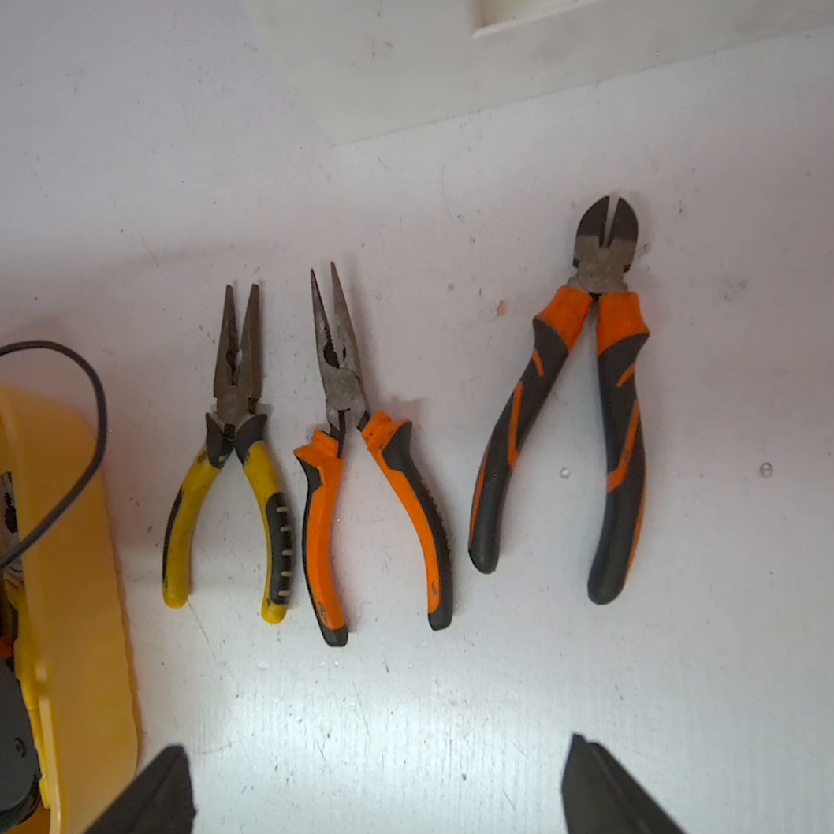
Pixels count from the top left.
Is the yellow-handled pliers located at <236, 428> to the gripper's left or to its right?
left
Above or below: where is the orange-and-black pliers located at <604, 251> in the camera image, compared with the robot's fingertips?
above
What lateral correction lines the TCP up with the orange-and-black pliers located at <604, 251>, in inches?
right 3.5
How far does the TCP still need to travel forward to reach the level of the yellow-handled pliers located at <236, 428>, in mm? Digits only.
193
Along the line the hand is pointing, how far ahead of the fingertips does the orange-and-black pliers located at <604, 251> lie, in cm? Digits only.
18.0
